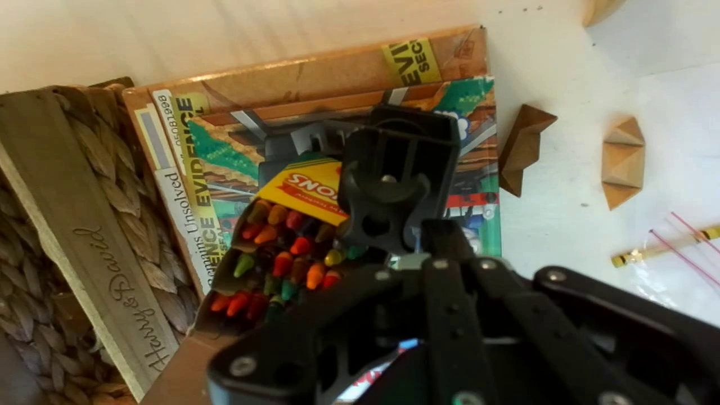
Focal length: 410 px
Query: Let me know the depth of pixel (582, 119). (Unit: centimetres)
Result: Somewhere near 29.7 centimetres.
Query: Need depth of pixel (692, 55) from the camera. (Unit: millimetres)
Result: Its depth is about 271 millimetres.
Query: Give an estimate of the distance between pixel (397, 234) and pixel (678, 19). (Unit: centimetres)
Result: Just about 24.3 centimetres.
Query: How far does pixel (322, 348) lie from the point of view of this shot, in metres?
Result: Depth: 0.097 metres.
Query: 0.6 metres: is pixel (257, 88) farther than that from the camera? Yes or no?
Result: no
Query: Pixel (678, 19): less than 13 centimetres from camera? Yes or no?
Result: no
